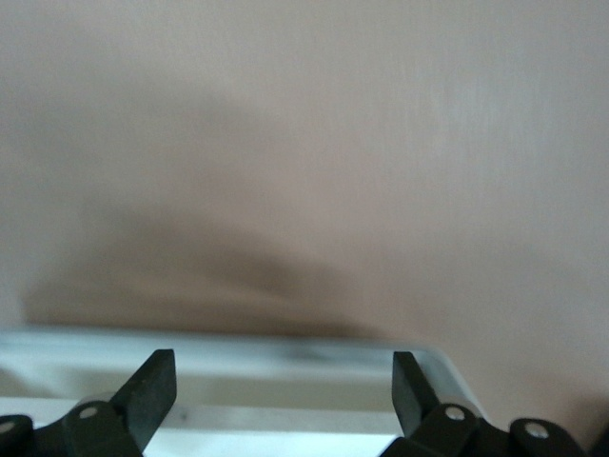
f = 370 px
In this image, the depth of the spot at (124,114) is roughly 189 mm.
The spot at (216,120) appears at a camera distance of 190 mm.
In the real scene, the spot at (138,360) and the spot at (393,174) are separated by 173 mm, point to point.
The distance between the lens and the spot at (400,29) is 176 mm.
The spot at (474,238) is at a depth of 208 mm.
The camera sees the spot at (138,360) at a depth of 204 mm.
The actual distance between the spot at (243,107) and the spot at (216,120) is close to 16 mm.
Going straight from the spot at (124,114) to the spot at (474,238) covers 201 mm.
